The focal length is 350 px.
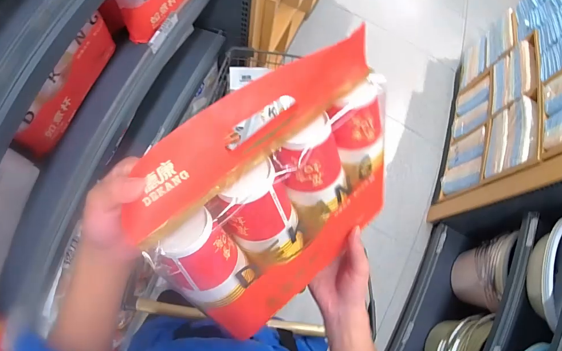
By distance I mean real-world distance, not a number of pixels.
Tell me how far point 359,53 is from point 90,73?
0.567m

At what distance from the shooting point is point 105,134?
64.1cm

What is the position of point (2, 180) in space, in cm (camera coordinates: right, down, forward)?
(-50.3, -1.0, 50.1)

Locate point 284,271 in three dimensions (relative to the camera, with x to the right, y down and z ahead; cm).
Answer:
(0.5, 10.5, 37.9)

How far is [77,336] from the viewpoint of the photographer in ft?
1.042

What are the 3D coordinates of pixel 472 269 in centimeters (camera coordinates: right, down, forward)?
(90.6, 39.1, 142.9)

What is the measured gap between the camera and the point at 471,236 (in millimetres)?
1542

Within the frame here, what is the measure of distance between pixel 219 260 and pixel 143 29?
0.583 metres

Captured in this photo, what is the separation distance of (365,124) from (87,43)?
54.4cm

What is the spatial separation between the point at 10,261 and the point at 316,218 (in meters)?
0.614

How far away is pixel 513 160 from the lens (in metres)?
1.206

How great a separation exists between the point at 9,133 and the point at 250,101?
0.314 meters

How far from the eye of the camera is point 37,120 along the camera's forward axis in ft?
1.765

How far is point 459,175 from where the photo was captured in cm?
167.7

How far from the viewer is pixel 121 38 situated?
722 mm

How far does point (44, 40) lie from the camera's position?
1.178 ft

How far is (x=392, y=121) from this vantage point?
196.2cm
